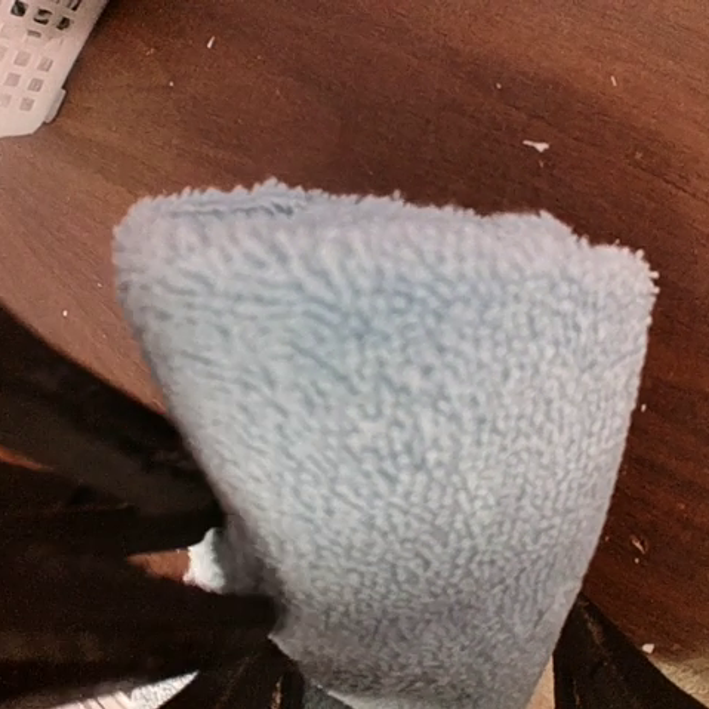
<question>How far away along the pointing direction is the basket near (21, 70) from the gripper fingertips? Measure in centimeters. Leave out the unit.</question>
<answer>12.2</answer>
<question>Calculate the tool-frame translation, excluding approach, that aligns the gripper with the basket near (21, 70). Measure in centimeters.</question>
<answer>left 17.8, up 14.2</answer>
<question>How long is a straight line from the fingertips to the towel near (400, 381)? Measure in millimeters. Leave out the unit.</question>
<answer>66</answer>
